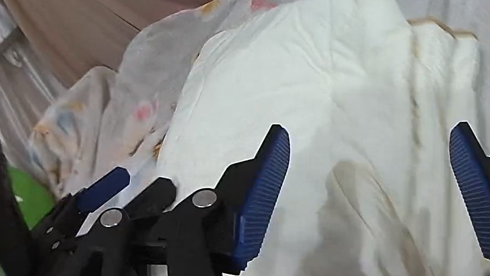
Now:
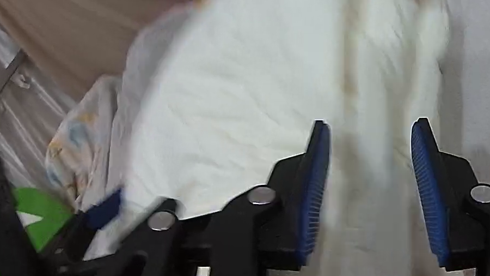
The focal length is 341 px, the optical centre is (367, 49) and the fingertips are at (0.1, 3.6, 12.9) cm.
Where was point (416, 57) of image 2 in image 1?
[453, 72]
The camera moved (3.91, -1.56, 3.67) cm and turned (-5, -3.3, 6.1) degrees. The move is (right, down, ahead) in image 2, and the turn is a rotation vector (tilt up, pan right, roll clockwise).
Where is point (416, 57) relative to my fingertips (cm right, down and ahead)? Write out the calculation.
Match in image 1: (453, 72)
Lens distortion: small
Corrected for the turn = (453, 72) rotated by (5, 3.3, -6.1) degrees = (475, 32)
Disparity in x = 475 - 416 = 59 px
Pixels from centre = 475 - 367 = 108 px
Depth = (focal length * move right - pixels from centre * move ahead) / disparity = (341 * 3.91 - 108 * 3.67) / 59 = (1333.31 - 396.36) / 59 = 936.95 / 59 = 15.9 cm
Right of the camera = (x - centre x) * depth / focal length = (416 - 367) * 15.9 / 341 = 2.3 cm
Down from the camera = (y - centre y) * depth / focal length = (57 - 49) * 15.9 / 341 = 0.4 cm
Offset = (right, down, depth) - fingertips = (2.3, 0.4, 15.9) - (0.1, 3.6, 12.9) = (2.2, -3.2, 3.0) cm
Between the fingers? no
